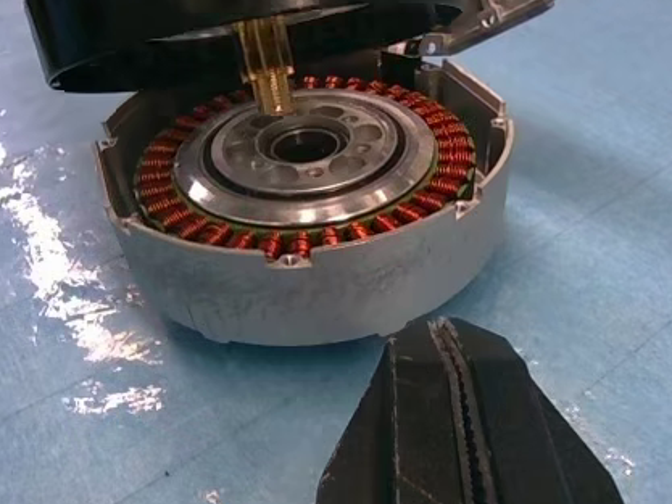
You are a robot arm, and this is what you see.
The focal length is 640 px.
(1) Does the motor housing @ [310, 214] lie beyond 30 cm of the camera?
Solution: no
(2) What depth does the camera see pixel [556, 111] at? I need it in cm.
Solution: 21.4 cm
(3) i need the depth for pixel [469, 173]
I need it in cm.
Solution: 14.4 cm
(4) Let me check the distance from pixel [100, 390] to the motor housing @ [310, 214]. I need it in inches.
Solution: 2.4 in
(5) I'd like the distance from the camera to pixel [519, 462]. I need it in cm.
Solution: 6.4 cm
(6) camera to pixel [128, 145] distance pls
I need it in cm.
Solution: 16.2 cm
